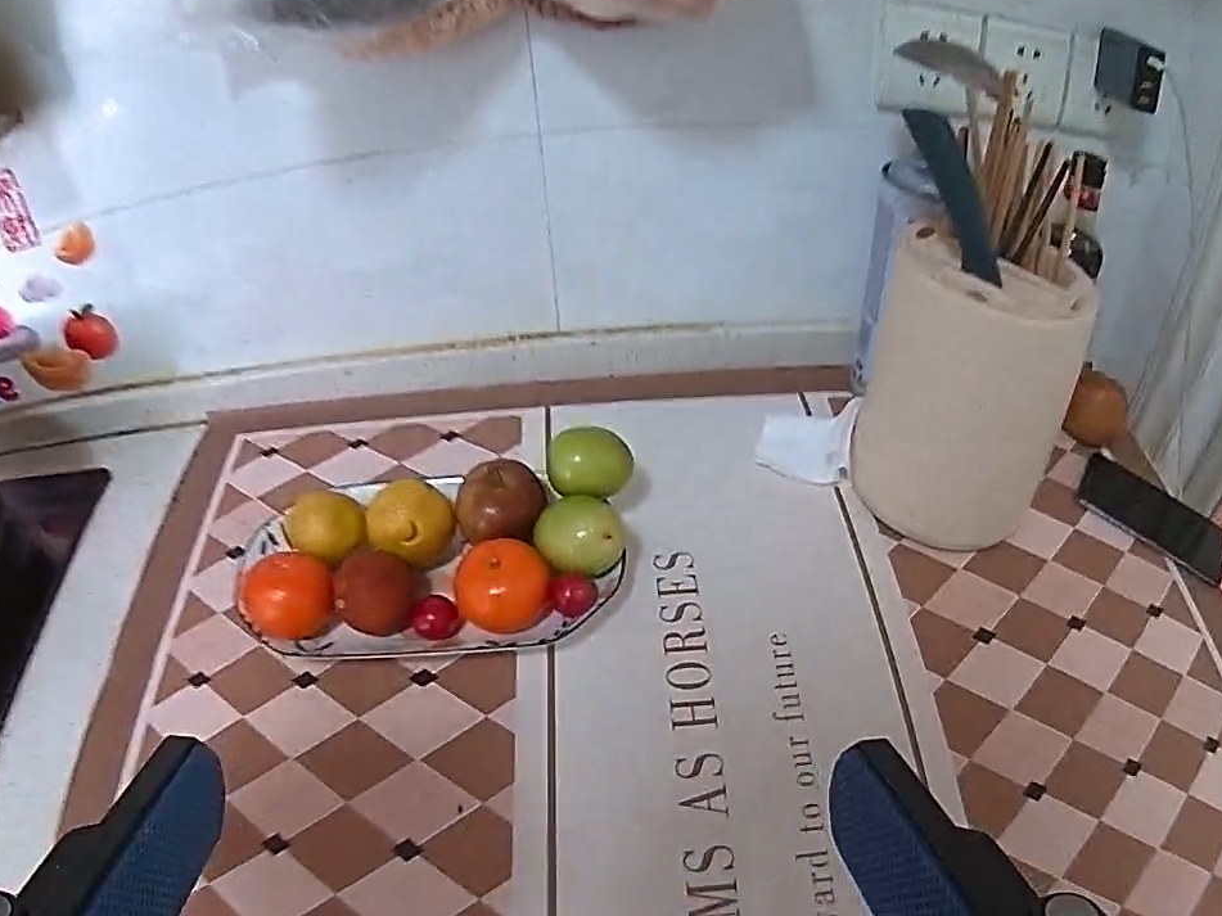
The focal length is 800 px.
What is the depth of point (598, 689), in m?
0.494
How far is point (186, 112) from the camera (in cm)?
52.1
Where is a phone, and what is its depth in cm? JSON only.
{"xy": [1151, 515], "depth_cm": 51.7}
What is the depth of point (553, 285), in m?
0.654
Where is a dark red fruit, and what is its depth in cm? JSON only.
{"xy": [375, 589], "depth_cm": 50.0}
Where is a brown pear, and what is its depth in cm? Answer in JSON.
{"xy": [501, 499], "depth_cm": 53.1}
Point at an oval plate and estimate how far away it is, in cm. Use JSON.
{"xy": [452, 648], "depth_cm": 51.3}
